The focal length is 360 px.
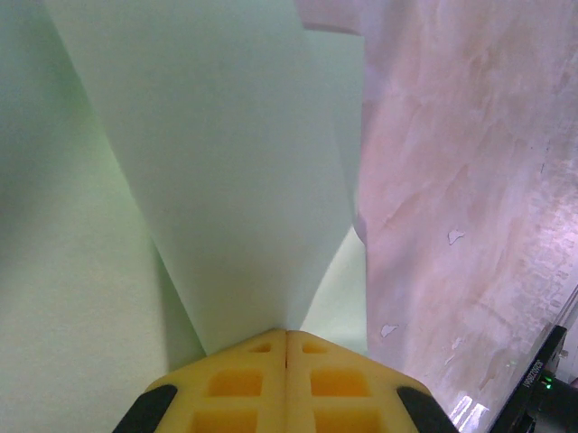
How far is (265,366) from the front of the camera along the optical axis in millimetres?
72

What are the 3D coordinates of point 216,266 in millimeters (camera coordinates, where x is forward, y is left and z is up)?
(74, 14, -10)

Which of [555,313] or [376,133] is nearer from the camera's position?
[376,133]

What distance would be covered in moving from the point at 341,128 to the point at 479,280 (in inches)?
5.70

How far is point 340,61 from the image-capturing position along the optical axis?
83 mm

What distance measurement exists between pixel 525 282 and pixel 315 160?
0.25m

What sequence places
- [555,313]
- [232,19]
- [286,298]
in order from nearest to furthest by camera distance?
[232,19]
[286,298]
[555,313]

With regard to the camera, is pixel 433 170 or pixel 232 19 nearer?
pixel 232 19

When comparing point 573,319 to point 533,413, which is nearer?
point 533,413

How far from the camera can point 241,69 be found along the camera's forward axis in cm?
6.6

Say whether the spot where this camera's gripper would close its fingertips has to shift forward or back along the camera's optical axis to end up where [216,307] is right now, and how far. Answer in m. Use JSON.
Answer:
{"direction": "back", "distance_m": 0.017}

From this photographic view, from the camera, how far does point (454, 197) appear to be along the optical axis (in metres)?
0.14

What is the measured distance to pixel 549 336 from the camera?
400mm

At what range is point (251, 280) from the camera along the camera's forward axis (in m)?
0.08

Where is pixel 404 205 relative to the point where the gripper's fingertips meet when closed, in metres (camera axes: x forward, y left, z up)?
(0.024, -0.039, 0.039)

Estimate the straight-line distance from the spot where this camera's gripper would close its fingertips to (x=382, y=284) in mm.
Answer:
45

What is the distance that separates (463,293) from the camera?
6.95 inches

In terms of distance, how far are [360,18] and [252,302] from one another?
0.237 feet

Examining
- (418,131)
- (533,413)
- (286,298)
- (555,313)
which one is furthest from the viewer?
(555,313)

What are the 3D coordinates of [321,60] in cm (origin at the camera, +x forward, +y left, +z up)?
(7.9, -0.8, 3.5)

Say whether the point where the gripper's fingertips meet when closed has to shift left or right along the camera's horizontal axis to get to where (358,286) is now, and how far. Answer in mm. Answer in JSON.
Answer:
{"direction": "right", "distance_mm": 23}

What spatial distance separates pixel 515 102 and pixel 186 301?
6.68 inches

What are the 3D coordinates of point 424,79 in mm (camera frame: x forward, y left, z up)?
(108, -43, 43)

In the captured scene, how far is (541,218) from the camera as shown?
0.800 feet

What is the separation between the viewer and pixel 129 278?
63mm

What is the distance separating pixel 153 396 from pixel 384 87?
0.297 ft
